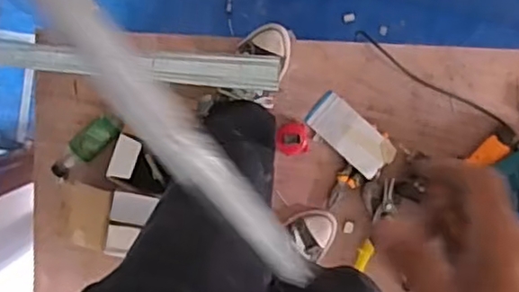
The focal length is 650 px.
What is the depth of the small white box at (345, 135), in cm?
135.9
